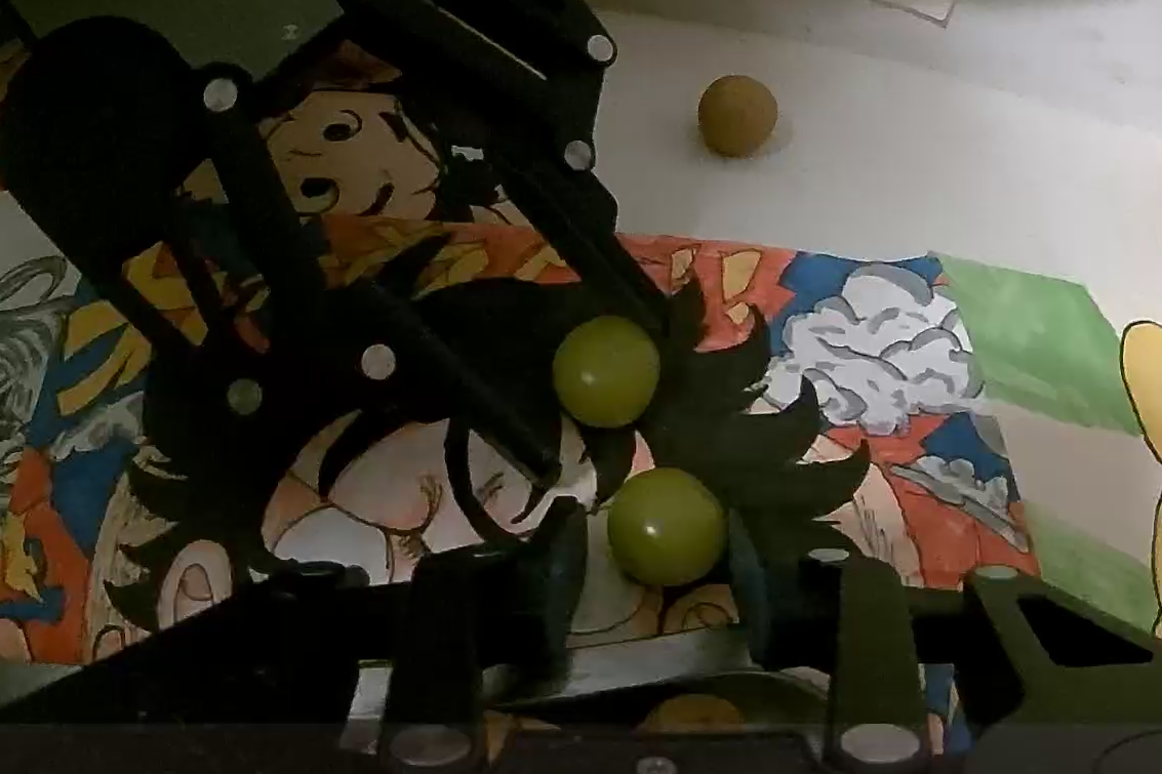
### Does the small brown ball near (735,107) measure less than 0.048 m from side to side? Write 1 for yes and 0 for no.
1

### Report the depth value at the small brown ball near (735,107). Reply in plain English.
The distance between the lens and the small brown ball near (735,107) is 0.242 m.

